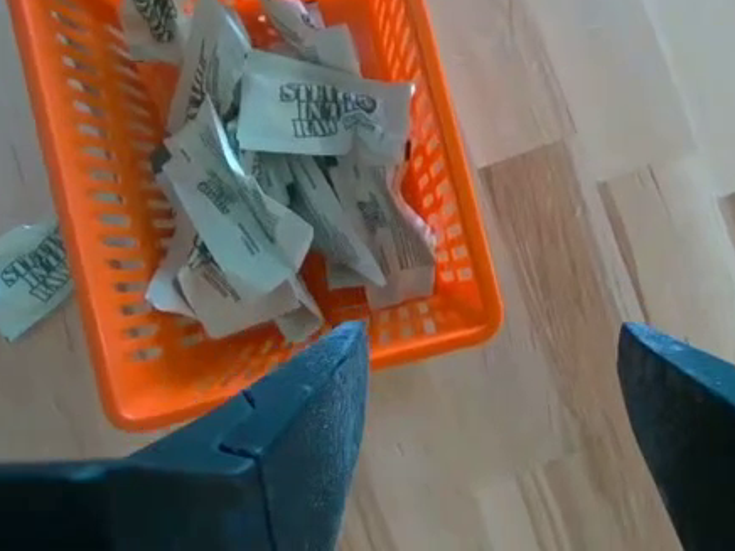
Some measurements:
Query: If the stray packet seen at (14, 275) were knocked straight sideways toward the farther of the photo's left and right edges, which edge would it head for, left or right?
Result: Right
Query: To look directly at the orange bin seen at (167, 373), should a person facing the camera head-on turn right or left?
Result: Right
